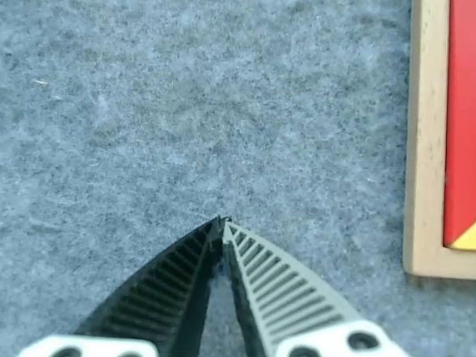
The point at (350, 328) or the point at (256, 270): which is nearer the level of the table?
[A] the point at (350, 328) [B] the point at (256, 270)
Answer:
B
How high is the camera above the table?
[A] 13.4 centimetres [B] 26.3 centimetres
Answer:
A
